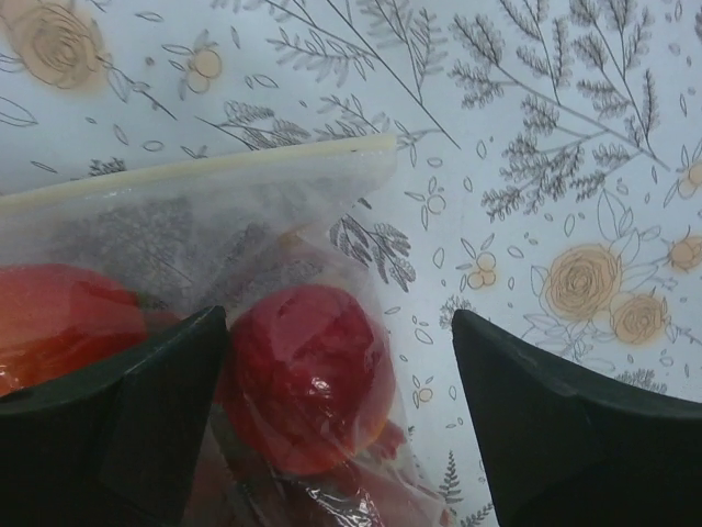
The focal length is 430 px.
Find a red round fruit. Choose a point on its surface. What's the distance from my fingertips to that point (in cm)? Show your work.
Where the fingertips would meet: at (338, 319), depth ~ 14.9 cm
Red round fruit: at (308, 390), depth ~ 13.2 cm
Forward = object depth - fingertip depth = 13.2 - 14.9 = -1.7 cm
Right of the fingertips ~ -0.9 cm
Down from the fingertips ~ 2.0 cm
Total distance = sqrt(forward**2 + right**2 + down**2) = sqrt((-1.7)**2 + (-0.9)**2 + 2.0**2) = 2.8 cm
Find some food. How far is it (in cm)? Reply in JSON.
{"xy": [69, 317], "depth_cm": 13.4}
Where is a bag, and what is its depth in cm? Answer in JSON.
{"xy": [113, 257], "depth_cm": 17.4}
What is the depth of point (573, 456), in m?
0.074
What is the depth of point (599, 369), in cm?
22.2
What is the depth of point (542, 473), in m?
0.085
